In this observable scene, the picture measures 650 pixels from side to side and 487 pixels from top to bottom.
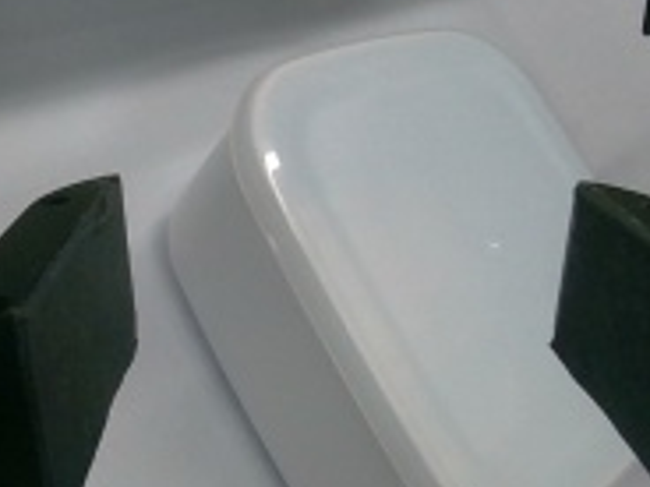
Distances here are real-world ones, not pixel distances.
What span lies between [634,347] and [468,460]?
0.074 meters

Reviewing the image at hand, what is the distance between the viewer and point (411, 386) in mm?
161

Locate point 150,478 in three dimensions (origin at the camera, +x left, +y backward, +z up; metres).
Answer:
(0.043, -0.186, -0.058)

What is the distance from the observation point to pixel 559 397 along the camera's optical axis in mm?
183

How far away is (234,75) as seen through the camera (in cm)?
25.9

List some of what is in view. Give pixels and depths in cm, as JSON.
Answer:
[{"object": "box", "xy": [415, 269], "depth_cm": 17.5}]

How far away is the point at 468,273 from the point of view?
0.606 feet

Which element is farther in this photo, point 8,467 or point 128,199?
point 128,199

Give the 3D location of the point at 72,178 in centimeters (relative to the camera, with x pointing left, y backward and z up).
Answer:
(7.0, -21.0, 1.8)

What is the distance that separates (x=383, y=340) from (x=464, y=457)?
0.097 feet

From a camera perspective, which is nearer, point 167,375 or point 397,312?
point 397,312

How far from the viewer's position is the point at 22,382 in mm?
73

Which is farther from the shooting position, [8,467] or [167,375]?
[167,375]

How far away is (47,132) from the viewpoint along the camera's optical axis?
0.695ft

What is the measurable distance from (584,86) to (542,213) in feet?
0.665

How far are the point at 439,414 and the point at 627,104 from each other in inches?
11.71

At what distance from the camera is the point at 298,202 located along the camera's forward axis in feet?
0.539

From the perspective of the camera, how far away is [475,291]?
0.183 m
